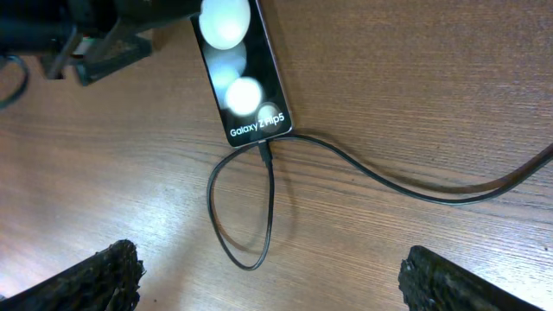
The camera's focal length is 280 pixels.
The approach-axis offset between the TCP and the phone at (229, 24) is 21 cm.
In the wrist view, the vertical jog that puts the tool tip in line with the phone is 7 cm up.
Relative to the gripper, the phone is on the left.
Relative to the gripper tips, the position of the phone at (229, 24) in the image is higher.
